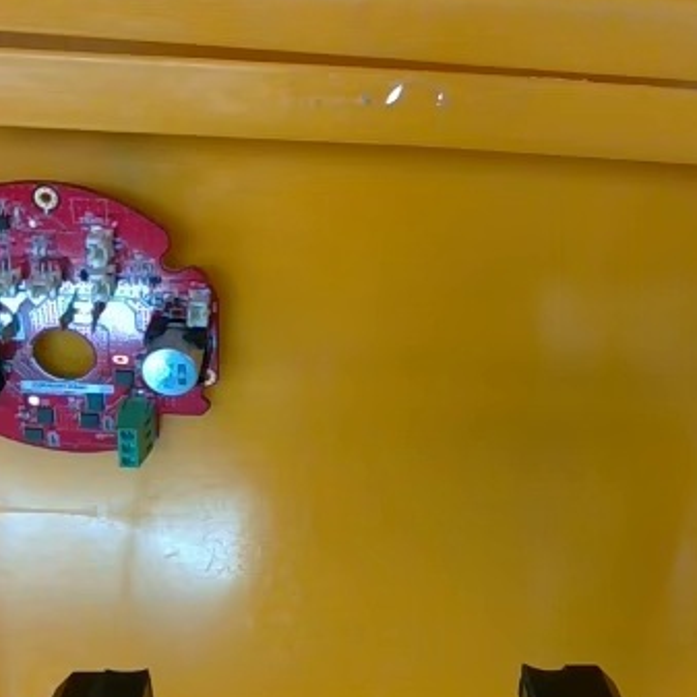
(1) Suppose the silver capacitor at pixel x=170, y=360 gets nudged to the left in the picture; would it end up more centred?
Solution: No.
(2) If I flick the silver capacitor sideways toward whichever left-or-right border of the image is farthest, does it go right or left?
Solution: Right.
